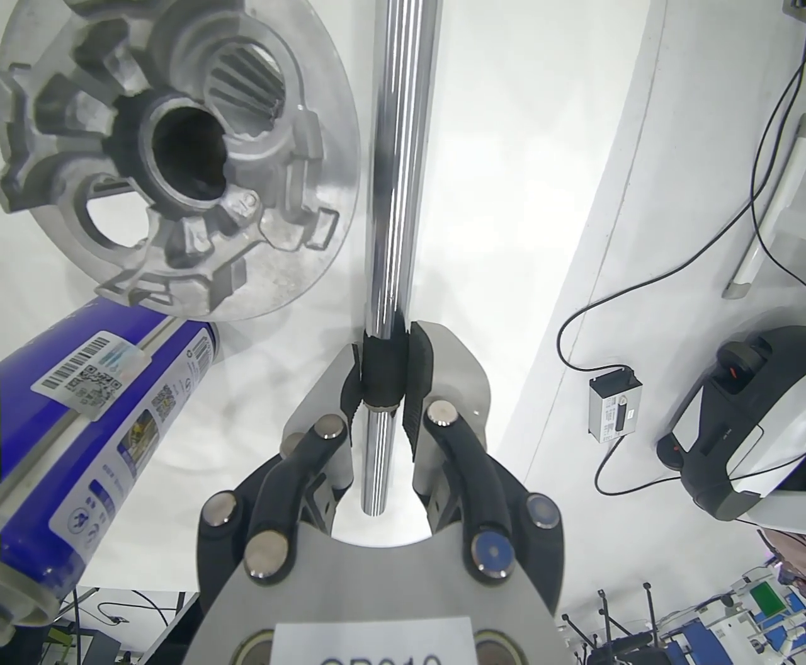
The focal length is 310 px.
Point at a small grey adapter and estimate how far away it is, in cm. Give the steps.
Pixel: (613, 404)
Edges: (588, 403), (639, 405)
Span in the image = sqrt((639 - 588)**2 + (405 - 403)**2) = 51 px
True span ~ 14.4 cm
Depth = focal length * true span / span in the image = 310 * 14.4 / 51 = 87.5 cm
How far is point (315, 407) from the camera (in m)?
0.093
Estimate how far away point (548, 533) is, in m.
0.064
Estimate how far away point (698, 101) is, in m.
0.530
